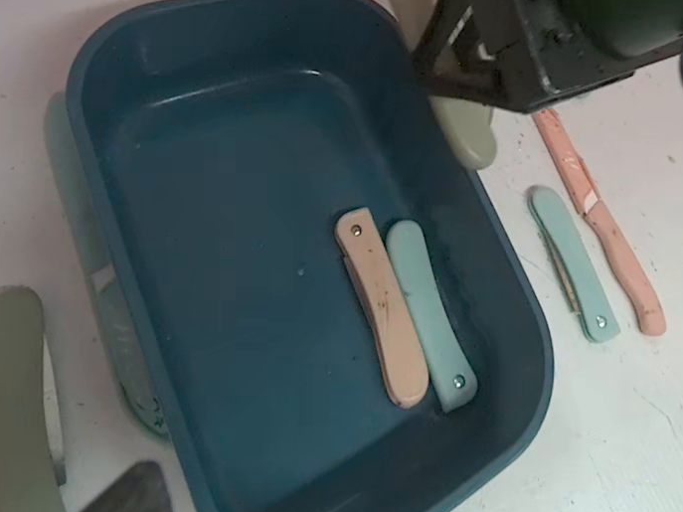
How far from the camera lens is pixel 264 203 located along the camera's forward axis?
14.45 inches

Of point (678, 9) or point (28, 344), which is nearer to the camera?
point (678, 9)

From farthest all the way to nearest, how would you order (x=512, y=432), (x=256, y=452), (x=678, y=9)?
(x=256, y=452)
(x=512, y=432)
(x=678, y=9)

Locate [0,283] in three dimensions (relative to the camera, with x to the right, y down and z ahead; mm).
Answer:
(-140, 7, 334)

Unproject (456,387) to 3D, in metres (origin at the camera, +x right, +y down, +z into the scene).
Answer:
(0.061, 0.061, 0.351)

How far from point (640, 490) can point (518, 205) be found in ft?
0.538

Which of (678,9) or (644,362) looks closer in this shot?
(678,9)

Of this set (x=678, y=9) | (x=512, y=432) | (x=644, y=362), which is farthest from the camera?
(x=644, y=362)

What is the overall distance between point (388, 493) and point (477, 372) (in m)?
0.071

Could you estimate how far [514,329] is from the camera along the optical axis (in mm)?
335

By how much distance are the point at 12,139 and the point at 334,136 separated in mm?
152

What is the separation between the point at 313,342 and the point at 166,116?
0.134 m

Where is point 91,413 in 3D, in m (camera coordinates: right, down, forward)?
(-0.099, 0.058, 0.327)

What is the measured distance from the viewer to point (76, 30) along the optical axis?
0.377m

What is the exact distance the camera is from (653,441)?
37.9cm

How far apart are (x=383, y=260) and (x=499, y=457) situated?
116 millimetres

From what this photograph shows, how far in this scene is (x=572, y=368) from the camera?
0.382m

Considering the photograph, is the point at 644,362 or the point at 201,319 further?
the point at 644,362

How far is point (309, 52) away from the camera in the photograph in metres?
0.388

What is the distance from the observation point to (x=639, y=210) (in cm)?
42.7

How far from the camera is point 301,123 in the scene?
15.19 inches

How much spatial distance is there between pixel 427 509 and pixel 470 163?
150mm

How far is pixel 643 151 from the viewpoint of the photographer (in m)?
0.444
